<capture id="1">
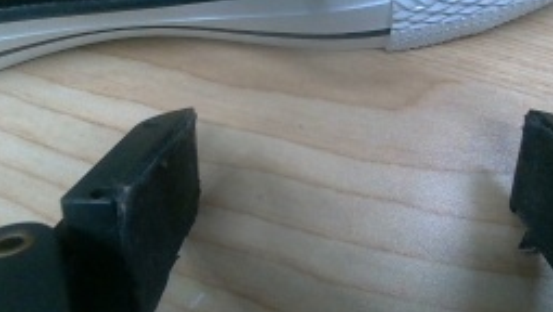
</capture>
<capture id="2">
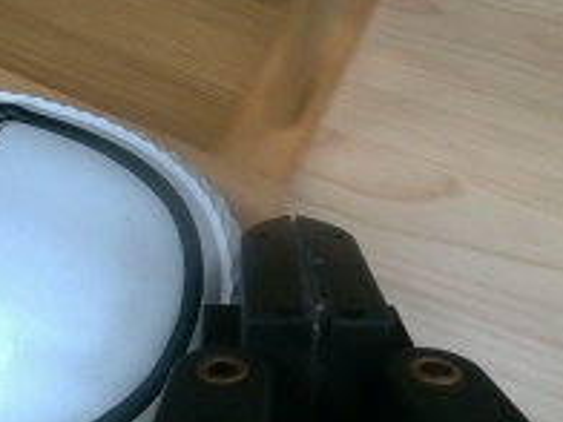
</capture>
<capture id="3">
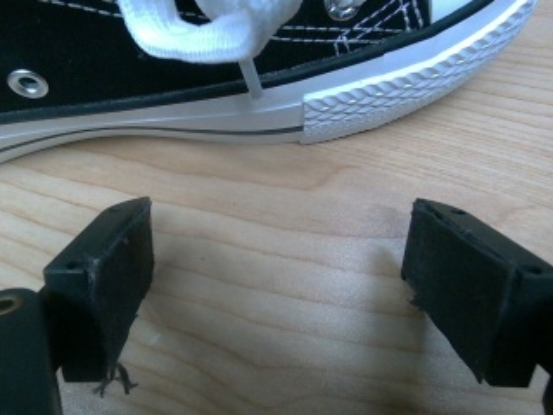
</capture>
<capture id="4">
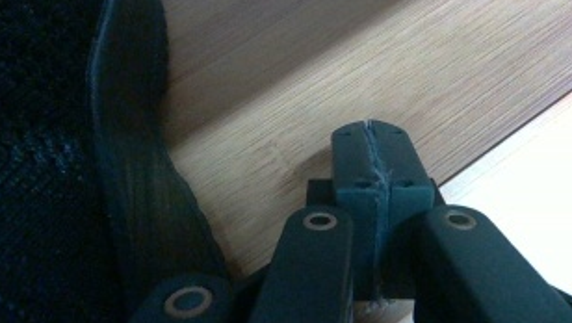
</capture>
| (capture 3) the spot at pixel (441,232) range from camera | 3 inches. |
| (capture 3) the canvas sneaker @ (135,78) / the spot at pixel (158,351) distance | 3 inches. |
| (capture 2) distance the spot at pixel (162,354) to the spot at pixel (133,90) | 3 inches. |
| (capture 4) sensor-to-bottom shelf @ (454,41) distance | 5 inches. |
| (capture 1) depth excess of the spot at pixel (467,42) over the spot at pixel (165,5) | 1 inch. |
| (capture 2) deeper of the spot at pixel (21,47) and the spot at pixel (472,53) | The spot at pixel (472,53). |
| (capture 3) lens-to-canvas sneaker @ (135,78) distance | 4 inches. |
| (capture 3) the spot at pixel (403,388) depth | 4 inches. |
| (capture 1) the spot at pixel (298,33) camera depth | 4 inches. |
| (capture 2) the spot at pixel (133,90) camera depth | 6 inches. |
